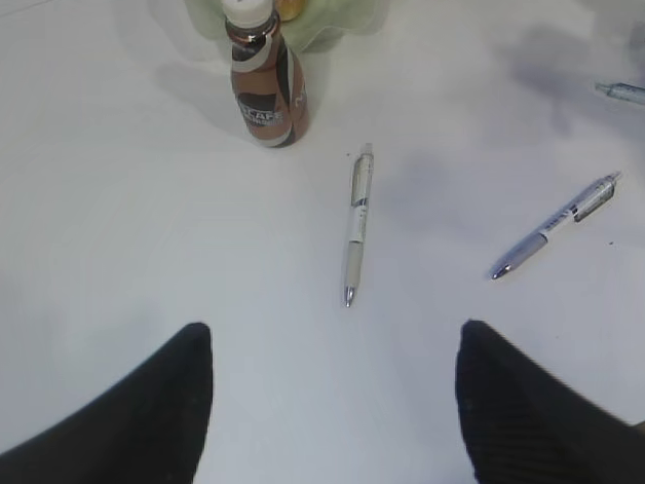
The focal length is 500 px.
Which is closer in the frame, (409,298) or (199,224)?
(409,298)

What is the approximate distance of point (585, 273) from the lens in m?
0.412

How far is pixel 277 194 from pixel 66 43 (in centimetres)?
27.3

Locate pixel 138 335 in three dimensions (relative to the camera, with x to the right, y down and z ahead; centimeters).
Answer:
(-14.9, 7.6, 41.5)

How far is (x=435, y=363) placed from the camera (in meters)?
0.398

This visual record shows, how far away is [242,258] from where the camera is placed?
1.409 ft

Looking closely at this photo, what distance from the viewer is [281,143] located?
1.462 ft

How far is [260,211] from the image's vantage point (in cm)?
44.1

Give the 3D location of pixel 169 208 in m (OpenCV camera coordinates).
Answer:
(-0.135, -0.030, 0.446)

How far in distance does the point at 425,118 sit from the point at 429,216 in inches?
3.75

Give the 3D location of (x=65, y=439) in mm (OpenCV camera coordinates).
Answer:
(-37, 28, 74)

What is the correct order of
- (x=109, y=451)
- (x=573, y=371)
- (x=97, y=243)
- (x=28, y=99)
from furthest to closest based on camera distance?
(x=28, y=99), (x=97, y=243), (x=573, y=371), (x=109, y=451)

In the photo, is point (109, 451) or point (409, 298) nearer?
point (109, 451)

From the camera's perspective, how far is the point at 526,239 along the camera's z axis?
423mm

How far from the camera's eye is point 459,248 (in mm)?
423

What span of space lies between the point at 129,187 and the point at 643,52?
490mm

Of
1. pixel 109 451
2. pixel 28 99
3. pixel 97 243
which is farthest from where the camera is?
pixel 28 99

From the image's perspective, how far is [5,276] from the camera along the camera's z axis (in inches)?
17.15

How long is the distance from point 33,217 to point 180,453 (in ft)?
1.387

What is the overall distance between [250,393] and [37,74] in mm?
371

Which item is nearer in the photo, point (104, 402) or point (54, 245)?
point (104, 402)

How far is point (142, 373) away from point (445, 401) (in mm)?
335

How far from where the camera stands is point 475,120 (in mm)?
457
